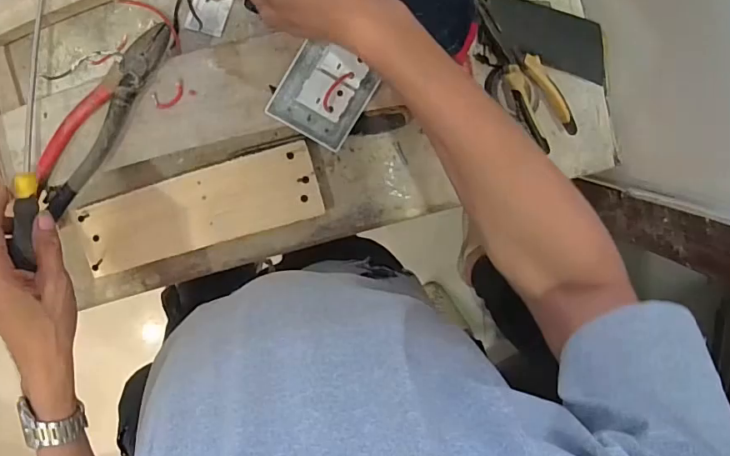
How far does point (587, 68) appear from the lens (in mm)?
544

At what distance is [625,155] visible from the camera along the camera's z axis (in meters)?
0.65

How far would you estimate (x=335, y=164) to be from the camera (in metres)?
0.54

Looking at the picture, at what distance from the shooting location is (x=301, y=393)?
0.29 m

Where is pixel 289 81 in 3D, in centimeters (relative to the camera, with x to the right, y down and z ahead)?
(-6.5, -13.7, 46.1)

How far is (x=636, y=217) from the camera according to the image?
2.067ft

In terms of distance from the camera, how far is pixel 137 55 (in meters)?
0.42

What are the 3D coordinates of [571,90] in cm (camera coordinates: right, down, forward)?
(26.4, -17.3, 58.9)

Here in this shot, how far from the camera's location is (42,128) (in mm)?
422

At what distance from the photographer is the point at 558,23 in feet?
1.76

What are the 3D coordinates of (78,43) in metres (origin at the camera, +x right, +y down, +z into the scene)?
(-0.291, -0.212, 0.466)

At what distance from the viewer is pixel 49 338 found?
339 millimetres
